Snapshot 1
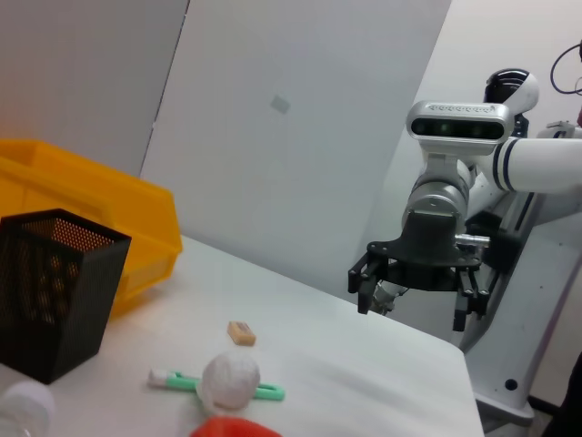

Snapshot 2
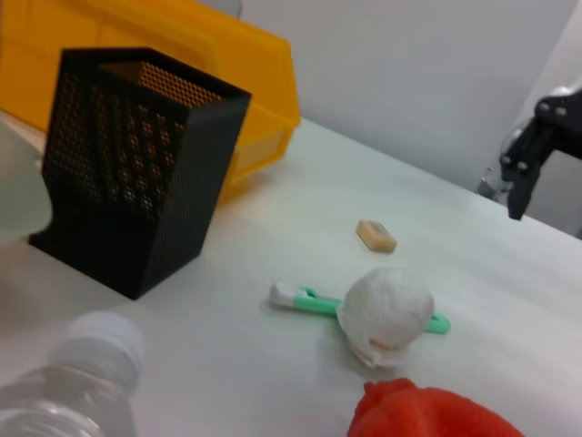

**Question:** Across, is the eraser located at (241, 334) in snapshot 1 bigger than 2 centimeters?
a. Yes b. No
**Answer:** a

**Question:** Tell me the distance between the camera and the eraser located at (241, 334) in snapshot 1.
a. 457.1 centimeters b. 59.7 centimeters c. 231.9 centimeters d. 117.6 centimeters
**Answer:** b

